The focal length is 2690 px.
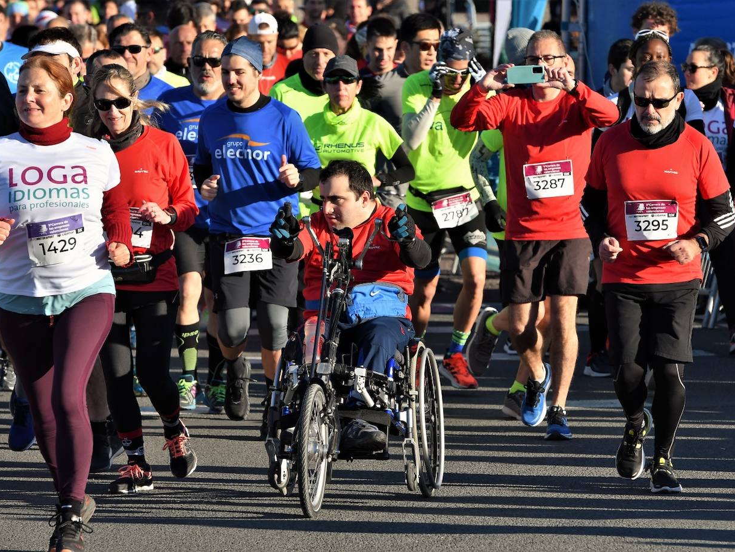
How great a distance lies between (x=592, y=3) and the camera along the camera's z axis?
24.1 meters

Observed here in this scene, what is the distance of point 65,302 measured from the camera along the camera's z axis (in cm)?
1054

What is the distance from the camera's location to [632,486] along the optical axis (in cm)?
1255

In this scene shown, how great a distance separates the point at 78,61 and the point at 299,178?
5.19ft

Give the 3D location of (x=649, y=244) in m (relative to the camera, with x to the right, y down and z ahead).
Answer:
(1.30, -0.14, 12.37)

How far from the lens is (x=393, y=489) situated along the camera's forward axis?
41.3ft

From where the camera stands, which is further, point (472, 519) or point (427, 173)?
point (427, 173)

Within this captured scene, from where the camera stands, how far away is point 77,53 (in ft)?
51.2

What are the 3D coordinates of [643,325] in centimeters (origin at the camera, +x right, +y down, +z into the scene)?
(129, 23, 1255)

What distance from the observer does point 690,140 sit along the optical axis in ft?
40.7

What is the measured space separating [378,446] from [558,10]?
66.8 feet

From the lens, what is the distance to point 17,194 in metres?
10.4

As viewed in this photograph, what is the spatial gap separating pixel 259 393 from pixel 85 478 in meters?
6.95

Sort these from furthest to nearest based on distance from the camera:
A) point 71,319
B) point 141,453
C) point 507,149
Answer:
point 507,149 → point 141,453 → point 71,319

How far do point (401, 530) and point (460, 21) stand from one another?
3864cm

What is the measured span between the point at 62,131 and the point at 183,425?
2.88 meters

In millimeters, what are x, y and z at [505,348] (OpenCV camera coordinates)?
(1039, 542, 20260)

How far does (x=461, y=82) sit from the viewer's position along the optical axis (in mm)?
17325

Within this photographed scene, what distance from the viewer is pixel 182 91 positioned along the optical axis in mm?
17257

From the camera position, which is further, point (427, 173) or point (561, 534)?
point (427, 173)

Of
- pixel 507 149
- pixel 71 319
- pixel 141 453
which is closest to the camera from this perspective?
pixel 71 319

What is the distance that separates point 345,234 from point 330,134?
174 inches
